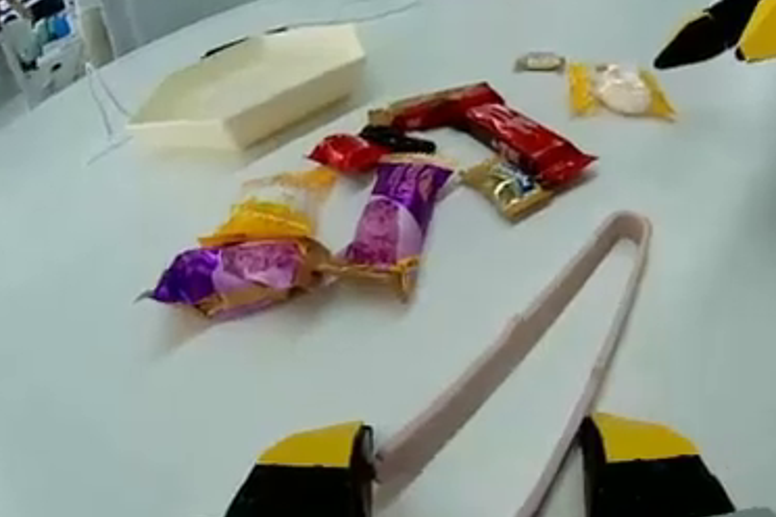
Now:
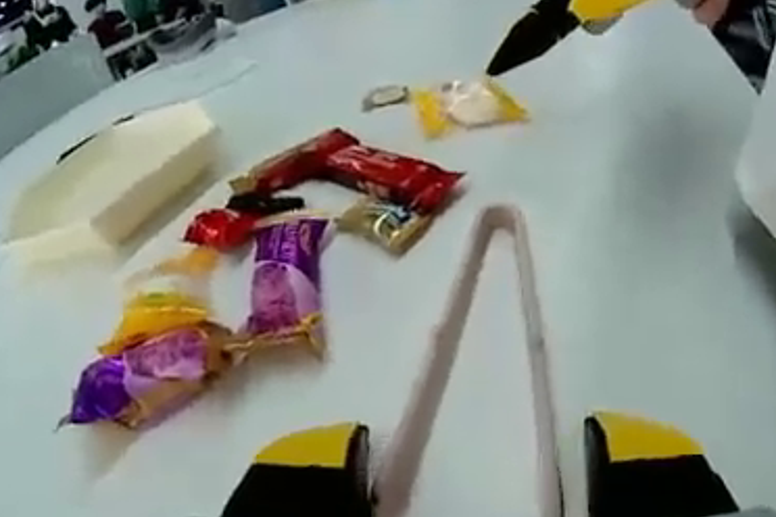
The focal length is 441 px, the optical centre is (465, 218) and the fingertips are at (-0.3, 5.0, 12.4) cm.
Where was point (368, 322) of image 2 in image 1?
[461, 277]
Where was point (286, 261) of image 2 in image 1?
[400, 201]
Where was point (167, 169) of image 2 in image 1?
[309, 87]
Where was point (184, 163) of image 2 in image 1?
[327, 84]
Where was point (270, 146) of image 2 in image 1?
[415, 86]
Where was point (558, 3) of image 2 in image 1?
[731, 14]
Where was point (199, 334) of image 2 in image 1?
[297, 248]
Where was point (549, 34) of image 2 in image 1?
[718, 41]
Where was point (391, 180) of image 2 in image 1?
[524, 147]
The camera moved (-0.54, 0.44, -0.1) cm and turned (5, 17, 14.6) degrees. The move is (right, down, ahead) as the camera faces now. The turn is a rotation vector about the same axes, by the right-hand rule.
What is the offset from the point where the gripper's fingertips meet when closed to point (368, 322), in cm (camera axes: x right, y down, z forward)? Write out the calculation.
Match in image 1: (461, 277)
Lens distortion: too large to triangulate
Depth by eye ≈ 16.4 cm
Right of the camera ≈ -3.8 cm
Down from the camera ≈ 4.0 cm
Offset = (right, down, depth) - fingertips = (-3.8, 4.0, 16.4) - (-0.3, 5.0, 12.4) = (-3.5, -1.0, 4.0) cm
Would the fingertips close on that exact spot? no
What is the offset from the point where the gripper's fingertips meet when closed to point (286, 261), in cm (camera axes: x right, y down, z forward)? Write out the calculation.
Match in image 1: (400, 201)
Lens distortion: too large to triangulate
Depth by eye ≈ 16.9 cm
Right of the camera ≈ -7.3 cm
Down from the camera ≈ 1.8 cm
Offset = (right, down, depth) - fingertips = (-7.3, 1.8, 16.9) - (-0.3, 5.0, 12.4) = (-7.0, -3.2, 4.5) cm
Would the fingertips close on that exact spot? no
